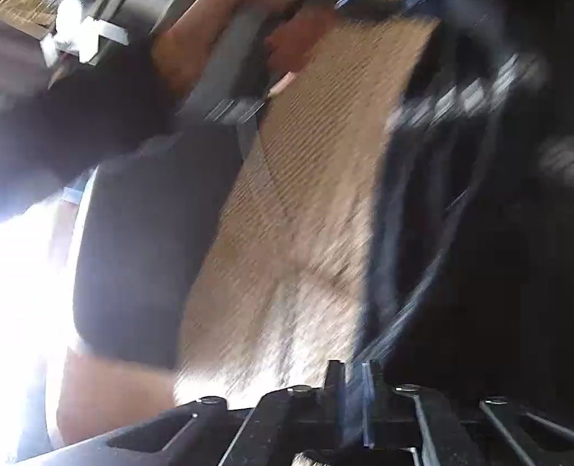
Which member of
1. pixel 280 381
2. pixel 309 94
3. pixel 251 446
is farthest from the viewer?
pixel 309 94

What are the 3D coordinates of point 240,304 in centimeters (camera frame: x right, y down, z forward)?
(-5.7, 8.5, 49.0)

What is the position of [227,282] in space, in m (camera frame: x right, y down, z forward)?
(-0.081, 0.065, 0.545)

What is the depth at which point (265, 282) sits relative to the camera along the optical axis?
1.489 ft

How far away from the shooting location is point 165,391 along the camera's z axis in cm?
66.7

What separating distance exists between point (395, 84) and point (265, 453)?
399 mm

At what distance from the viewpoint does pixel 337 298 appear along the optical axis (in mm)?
336

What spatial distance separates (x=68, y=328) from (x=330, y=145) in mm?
527

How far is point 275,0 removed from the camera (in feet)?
0.725

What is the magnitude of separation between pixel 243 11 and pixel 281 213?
28.0 centimetres

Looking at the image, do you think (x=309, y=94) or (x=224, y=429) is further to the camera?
(x=309, y=94)

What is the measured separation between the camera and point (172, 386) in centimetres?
65.6

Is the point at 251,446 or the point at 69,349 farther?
the point at 69,349

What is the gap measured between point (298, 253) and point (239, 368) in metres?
0.149

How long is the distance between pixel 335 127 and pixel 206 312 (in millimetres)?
313

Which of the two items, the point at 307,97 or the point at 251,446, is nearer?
the point at 251,446

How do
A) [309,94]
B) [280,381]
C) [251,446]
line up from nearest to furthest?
[251,446] → [280,381] → [309,94]

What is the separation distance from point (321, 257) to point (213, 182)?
0.334 m

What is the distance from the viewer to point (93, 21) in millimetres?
766

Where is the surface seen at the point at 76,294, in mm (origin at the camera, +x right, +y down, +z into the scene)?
(-357, 93, 618)

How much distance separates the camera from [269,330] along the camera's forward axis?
1.357 ft

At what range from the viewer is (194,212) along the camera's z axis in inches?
25.70

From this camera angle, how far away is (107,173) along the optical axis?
2.018 feet
